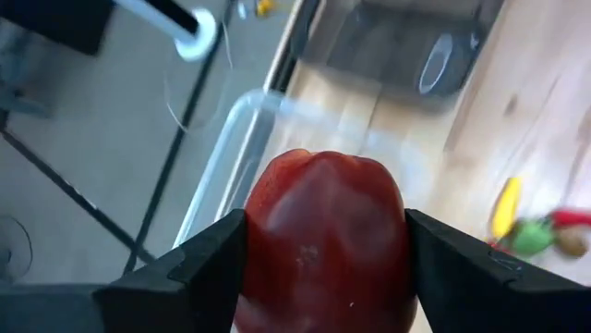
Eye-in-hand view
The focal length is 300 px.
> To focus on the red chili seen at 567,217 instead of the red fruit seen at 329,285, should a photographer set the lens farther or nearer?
farther
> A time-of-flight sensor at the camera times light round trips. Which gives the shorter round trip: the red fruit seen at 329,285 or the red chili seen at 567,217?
the red fruit
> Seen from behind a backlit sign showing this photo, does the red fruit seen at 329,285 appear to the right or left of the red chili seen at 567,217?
right
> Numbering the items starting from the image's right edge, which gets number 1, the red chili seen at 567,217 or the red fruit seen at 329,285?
the red chili
